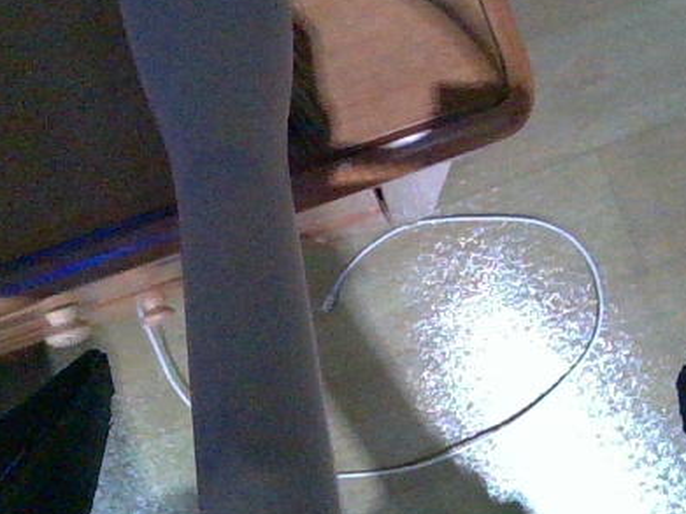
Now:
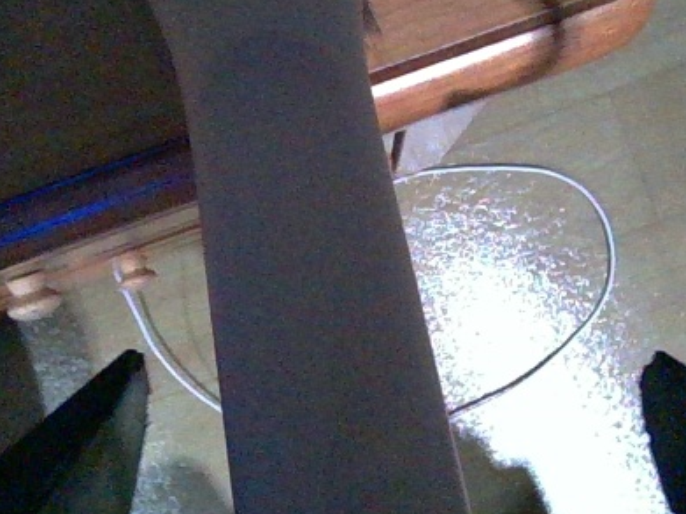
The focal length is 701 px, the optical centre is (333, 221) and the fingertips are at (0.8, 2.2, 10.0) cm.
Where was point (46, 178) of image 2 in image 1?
[83, 230]
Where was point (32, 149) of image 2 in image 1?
[75, 209]
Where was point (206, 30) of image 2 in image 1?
[186, 137]
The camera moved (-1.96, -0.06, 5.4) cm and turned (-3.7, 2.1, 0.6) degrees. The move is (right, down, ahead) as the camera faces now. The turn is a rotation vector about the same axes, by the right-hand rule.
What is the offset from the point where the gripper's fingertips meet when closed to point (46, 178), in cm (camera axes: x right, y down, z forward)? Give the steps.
In image 1: (83, 230)
Lens distortion: small
With the camera's turn undone = (83, 230) rotated by (3.7, -2.1, -0.6) degrees = (53, 187)
Parallax in y = 187 - 178 = 9 px, too small to triangulate
Depth by eye ≈ 16.1 cm
Right of the camera = (x - centre x) * depth / focal length = (46 - 333) * 16.1 / 701 = -6.6 cm
Down from the camera = (y - centre y) * depth / focal length = (178 - 221) * 16.1 / 701 = -1.0 cm
From the fingertips = (right, down, depth) - fingertips = (-6.6, -1.0, 16.1) - (0.8, 2.2, 10.0) = (-7.4, -3.2, 6.1) cm
Would the fingertips close on that exact spot? no
